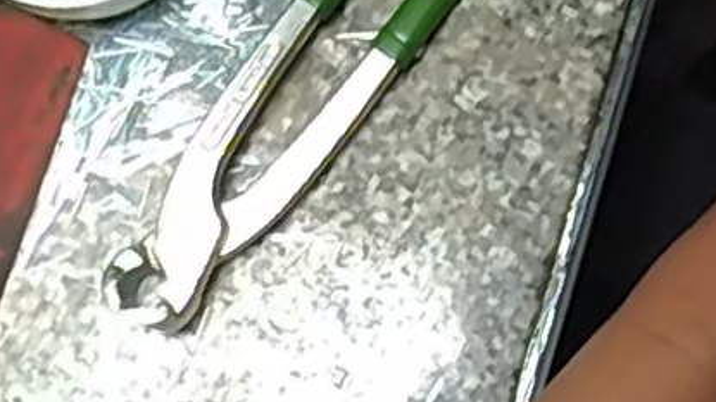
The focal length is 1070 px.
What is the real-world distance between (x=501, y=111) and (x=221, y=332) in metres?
0.104

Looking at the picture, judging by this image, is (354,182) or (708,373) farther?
(354,182)

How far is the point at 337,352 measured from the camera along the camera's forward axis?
0.307 m

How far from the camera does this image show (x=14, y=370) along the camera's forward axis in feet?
1.025

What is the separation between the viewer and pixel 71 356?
31.3 cm

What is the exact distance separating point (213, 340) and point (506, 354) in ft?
0.273

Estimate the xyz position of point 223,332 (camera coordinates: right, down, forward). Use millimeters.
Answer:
(-38, 37, 310)

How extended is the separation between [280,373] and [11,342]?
0.251ft

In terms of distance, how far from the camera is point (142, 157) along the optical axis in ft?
1.065

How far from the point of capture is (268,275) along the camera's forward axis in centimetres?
31.3

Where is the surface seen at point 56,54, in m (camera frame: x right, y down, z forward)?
(-0.089, -0.044, 0.326)

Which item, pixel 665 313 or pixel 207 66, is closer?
pixel 665 313

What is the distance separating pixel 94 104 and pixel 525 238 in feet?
0.443

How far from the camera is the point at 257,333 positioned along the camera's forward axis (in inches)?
12.18

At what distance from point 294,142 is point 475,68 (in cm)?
5.9

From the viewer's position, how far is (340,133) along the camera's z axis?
32.1cm

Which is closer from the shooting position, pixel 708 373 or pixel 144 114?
pixel 708 373

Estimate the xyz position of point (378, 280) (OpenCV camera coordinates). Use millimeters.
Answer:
(6, 23, 310)

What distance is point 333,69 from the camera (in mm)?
326

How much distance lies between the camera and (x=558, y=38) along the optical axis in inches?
12.79
